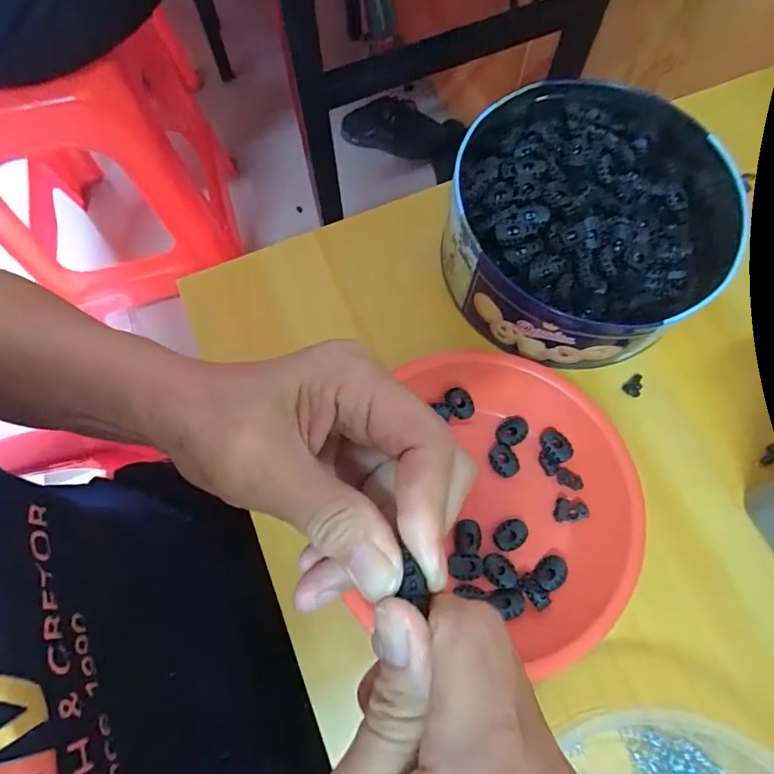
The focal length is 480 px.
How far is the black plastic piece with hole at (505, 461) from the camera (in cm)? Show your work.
Opposite edges: (503, 445), (503, 478)
Physical size ≈ 2.2 cm
Size in the image = 478 − 445 = 33 px
Distance from the camera = focal length × physical size ÷ size in the image = 480 × 2.2 ÷ 33 = 32.0 cm
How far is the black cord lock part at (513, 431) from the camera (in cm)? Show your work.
Opposite edges: (495, 431), (528, 431)
Physical size ≈ 2.3 cm
Size in the image = 528 − 495 = 33 px
Distance from the camera = focal length × physical size ÷ size in the image = 480 × 2.3 ÷ 33 = 33.5 cm
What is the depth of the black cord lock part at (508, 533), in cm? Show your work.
Opposite edges: (493, 535), (527, 535)
Physical size ≈ 2.2 cm
Size in the image = 527 − 493 = 34 px
Distance from the camera = focal length × physical size ÷ size in the image = 480 × 2.2 ÷ 34 = 31.1 cm
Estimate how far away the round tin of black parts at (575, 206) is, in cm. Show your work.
Opposite edges: (442, 233), (747, 233)
Physical size ≈ 22.0 cm
Size in the image = 747 − 442 = 305 px
Distance from the camera = focal length × physical size ÷ size in the image = 480 × 22.0 ÷ 305 = 34.6 cm
